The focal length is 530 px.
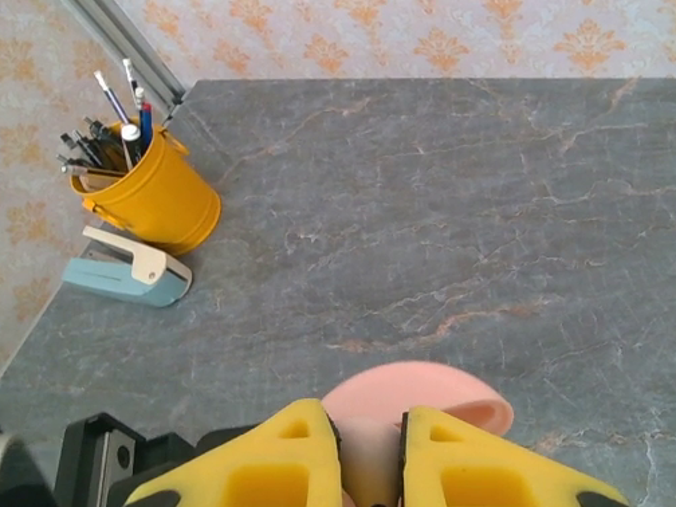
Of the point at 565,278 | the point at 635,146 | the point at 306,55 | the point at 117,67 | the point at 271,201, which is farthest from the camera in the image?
the point at 117,67

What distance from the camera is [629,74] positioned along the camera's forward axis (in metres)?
0.462

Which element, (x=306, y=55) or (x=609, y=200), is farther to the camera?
(x=306, y=55)

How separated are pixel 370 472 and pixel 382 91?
21.33 inches

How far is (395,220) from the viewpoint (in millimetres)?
484

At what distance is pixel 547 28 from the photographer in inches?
17.99

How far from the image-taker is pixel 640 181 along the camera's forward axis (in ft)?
1.337

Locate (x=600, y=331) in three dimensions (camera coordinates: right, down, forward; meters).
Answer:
(0.188, 0.056, 0.363)

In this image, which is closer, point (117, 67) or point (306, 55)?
point (306, 55)

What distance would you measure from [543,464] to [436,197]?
42.3 centimetres

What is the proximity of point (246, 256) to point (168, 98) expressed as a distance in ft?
1.197

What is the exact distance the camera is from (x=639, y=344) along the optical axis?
0.349 metres

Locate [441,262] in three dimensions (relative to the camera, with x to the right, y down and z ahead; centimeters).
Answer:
(8.9, 0.7, 44.2)

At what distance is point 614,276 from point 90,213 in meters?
0.641

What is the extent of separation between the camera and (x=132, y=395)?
500 millimetres

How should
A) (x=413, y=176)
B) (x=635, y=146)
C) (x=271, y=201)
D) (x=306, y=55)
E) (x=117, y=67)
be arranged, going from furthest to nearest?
(x=117, y=67) → (x=306, y=55) → (x=271, y=201) → (x=413, y=176) → (x=635, y=146)

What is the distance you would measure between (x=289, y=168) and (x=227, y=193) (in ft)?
0.251

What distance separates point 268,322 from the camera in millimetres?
481

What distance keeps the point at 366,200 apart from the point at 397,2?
196mm

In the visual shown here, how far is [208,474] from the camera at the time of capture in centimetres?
7.0

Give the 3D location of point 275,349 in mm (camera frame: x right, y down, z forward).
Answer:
(-53, 83, 464)

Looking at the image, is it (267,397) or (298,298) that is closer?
(267,397)

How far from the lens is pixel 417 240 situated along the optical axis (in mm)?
463
